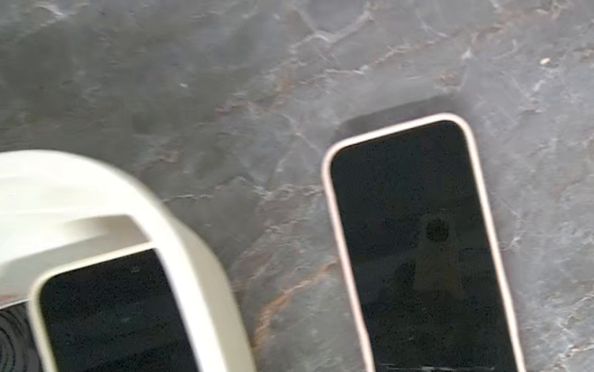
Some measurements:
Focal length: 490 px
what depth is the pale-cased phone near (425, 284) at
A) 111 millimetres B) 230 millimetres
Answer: B
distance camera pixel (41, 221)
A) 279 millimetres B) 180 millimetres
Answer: A
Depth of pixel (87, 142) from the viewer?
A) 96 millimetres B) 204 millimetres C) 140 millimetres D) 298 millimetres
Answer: D
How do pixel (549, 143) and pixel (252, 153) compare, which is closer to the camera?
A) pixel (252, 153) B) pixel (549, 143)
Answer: B
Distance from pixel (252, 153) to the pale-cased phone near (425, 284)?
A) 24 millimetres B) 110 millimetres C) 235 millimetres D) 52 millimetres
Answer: B
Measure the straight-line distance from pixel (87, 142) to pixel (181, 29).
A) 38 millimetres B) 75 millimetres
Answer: B
